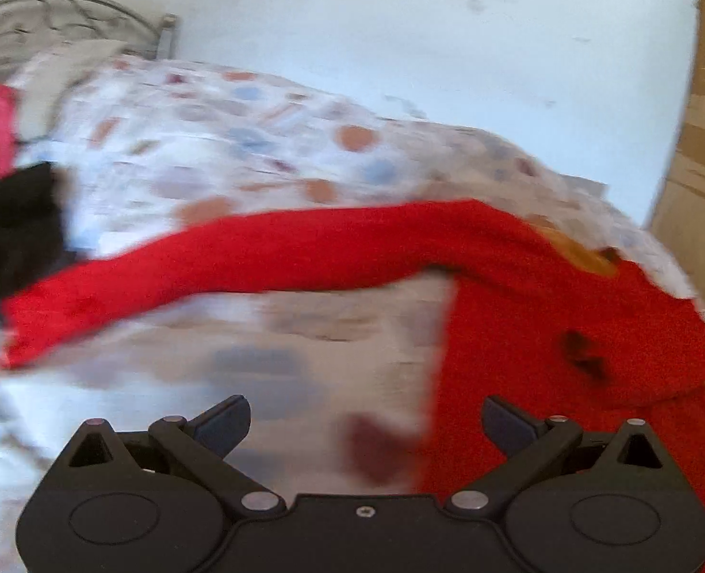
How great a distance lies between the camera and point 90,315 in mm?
206

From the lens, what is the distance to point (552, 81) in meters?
1.055

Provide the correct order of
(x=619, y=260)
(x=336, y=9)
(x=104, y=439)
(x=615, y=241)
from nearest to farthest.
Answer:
(x=104, y=439), (x=619, y=260), (x=615, y=241), (x=336, y=9)

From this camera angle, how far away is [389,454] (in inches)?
6.96

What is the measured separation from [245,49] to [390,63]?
2.091ft

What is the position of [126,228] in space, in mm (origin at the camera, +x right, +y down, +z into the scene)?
(-225, -62, 302)

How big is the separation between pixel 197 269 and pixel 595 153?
58.75 inches

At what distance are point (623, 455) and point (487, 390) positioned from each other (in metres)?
0.142

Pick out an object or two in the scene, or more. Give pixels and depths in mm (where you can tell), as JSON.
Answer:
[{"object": "patterned duvet", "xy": [247, 140], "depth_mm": 462}, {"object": "red long-sleeved sweater", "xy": [544, 326], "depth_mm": 262}, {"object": "black garment", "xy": [17, 231]}]

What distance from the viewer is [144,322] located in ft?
0.687

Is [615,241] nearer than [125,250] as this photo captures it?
No

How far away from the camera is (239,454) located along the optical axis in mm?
158

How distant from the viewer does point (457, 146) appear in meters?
0.521

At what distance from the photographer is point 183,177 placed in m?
0.359

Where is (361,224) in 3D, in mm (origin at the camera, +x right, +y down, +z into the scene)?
(9, -63, 358)

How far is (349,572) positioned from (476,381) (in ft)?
0.623

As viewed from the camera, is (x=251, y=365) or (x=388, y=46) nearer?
(x=251, y=365)

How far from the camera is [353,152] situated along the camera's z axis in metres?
0.478
